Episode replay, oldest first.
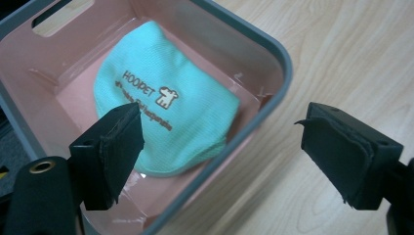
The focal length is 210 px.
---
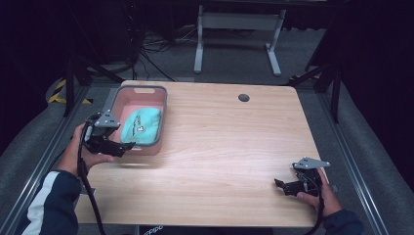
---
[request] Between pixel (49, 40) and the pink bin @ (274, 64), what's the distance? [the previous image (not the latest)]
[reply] 26.7 cm
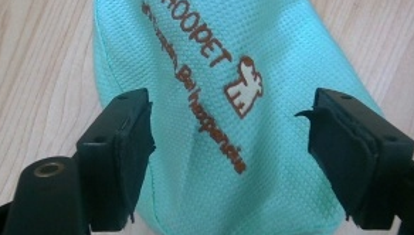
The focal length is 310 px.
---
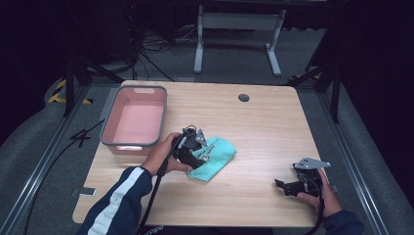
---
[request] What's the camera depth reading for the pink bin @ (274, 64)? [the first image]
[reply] 17.9 cm
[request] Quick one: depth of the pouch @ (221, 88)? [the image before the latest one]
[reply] 12.8 cm
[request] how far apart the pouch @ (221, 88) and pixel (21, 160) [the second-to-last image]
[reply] 12.5 cm
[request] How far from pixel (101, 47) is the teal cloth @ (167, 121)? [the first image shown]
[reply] 17.9 cm
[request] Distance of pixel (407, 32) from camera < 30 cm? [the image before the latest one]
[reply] Yes
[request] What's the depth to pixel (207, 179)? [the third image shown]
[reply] 13.5 cm
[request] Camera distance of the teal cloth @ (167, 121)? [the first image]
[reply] 20.9 cm
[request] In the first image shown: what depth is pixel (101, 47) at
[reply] 30.1 cm
